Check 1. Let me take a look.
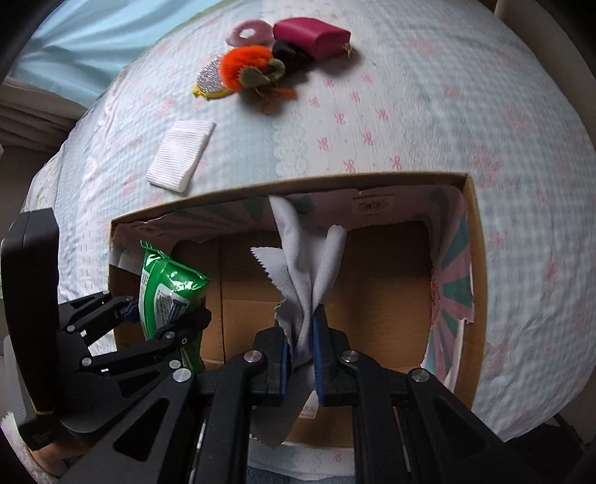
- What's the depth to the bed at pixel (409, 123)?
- 19.5 centimeters
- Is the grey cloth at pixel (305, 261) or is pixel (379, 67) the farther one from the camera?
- pixel (379, 67)
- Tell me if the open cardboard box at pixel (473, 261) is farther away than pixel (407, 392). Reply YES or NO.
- YES
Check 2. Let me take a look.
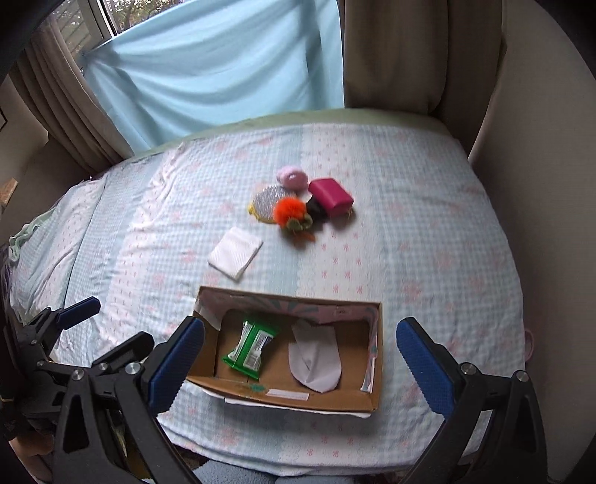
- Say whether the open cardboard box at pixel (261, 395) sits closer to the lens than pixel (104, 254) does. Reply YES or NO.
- YES
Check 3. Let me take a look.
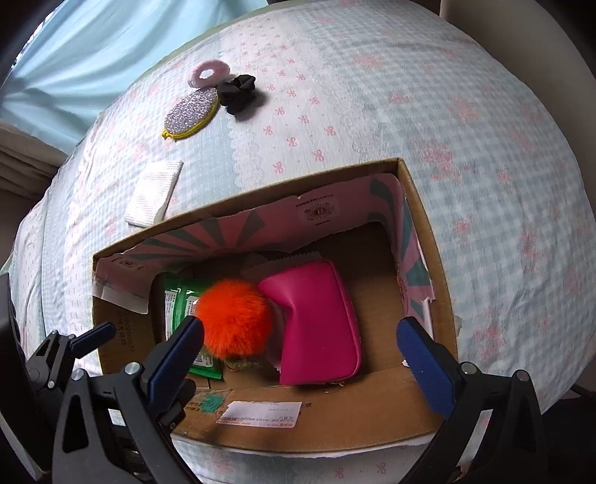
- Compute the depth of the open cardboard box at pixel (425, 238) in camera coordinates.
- 10.9 centimeters
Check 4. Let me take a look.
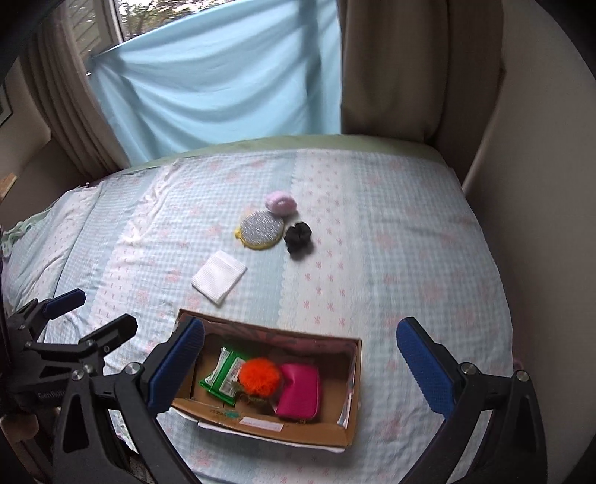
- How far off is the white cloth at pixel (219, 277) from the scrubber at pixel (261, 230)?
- 15.0 centimeters
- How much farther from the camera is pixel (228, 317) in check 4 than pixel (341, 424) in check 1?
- 33.0 centimeters
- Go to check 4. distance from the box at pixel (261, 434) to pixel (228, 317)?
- 26.0 centimeters
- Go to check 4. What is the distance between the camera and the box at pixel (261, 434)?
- 24.2 centimeters
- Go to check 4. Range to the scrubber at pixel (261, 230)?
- 53.8 centimeters
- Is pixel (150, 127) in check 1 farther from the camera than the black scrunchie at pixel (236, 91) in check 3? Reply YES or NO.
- YES
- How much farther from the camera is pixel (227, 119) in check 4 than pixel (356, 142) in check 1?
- 70.7 centimeters
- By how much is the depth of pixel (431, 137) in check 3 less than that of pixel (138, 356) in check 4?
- 19.5 centimeters
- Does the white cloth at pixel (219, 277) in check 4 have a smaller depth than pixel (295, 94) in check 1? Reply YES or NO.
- NO
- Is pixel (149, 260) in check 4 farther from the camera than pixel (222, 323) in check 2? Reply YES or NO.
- YES
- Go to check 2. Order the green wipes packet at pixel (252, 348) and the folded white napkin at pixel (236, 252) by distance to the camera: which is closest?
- the green wipes packet
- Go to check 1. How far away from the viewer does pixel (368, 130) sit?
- 20.9 centimeters
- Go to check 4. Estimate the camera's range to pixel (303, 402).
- 30.7 centimeters
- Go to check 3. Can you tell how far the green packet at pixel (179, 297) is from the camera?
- 20.7 centimeters
